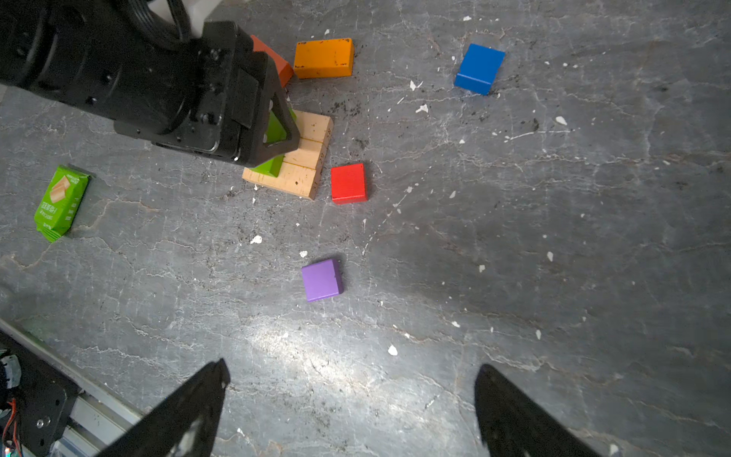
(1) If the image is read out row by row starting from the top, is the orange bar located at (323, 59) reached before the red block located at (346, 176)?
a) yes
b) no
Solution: a
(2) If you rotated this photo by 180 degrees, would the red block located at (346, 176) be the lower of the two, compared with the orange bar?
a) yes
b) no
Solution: b
